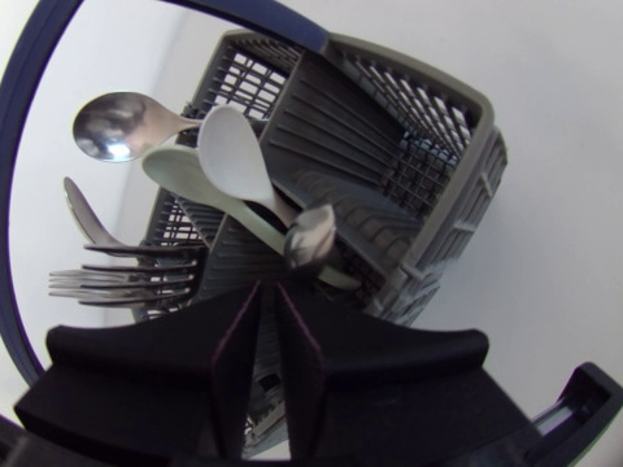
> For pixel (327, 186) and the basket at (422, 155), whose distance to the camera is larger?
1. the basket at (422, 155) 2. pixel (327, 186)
1. the basket at (422, 155)
